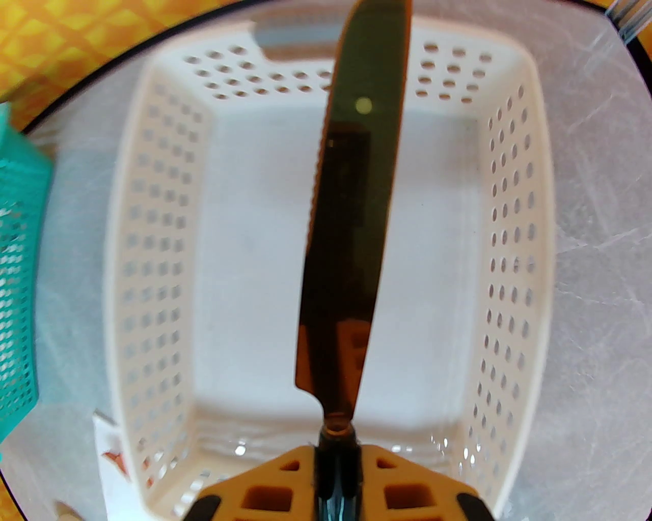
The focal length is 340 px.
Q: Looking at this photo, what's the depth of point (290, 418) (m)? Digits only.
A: 0.220
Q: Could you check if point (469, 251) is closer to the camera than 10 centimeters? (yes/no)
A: no
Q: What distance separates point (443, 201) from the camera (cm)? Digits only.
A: 20.3
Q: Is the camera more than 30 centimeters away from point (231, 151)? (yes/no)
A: no
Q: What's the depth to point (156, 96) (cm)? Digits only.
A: 15.2
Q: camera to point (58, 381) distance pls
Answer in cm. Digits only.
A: 25.1
